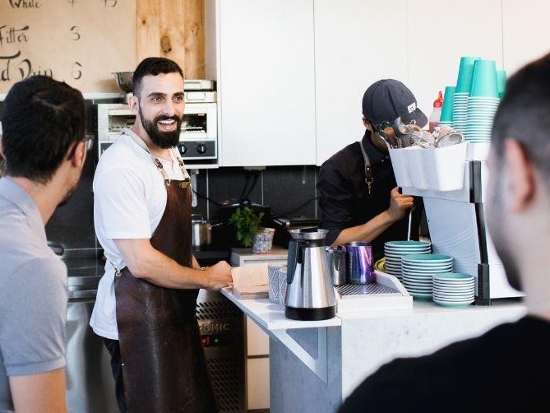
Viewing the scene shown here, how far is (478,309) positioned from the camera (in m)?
2.43

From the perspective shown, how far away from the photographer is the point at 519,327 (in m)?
0.87

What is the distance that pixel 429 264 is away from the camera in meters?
2.54

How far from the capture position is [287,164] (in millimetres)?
4486

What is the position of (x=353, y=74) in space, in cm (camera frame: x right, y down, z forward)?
(40, -68, 447)

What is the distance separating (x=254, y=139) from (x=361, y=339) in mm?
2191

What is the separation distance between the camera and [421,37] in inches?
180

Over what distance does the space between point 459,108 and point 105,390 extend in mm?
2307

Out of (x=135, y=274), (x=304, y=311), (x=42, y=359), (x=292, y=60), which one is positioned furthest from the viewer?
(x=292, y=60)

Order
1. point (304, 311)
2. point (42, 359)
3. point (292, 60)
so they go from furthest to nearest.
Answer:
point (292, 60) → point (304, 311) → point (42, 359)

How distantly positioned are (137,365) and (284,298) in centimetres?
71

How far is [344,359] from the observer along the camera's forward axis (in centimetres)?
233

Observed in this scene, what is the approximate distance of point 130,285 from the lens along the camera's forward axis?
2.83m

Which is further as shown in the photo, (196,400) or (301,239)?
(196,400)

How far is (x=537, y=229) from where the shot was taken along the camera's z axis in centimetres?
92

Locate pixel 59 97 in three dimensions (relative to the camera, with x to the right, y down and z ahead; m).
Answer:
(-0.45, -0.23, 1.80)

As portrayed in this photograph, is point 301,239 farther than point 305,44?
No

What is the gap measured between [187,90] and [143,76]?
1.23m

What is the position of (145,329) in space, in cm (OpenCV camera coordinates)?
(-43, 40, 286)

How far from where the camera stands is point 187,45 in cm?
464

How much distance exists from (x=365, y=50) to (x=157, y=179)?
1958 mm

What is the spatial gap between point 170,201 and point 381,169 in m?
0.89
